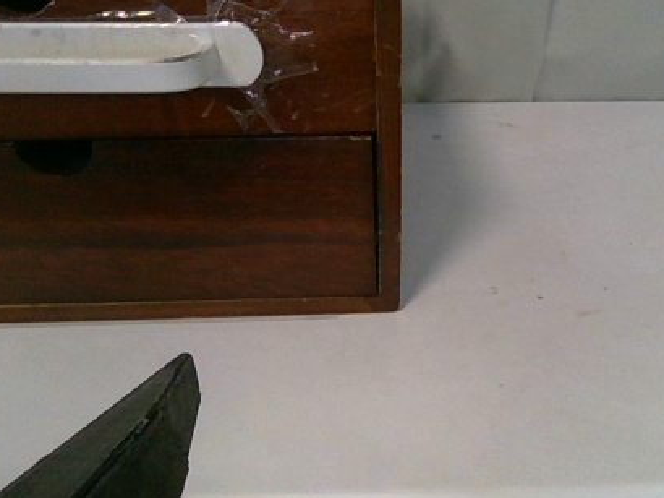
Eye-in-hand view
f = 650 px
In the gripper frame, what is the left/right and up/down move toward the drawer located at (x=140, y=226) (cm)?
The gripper should go 14.8 centimetres left and 10.5 centimetres down.
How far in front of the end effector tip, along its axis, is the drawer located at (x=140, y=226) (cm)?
22.7 centimetres or so.
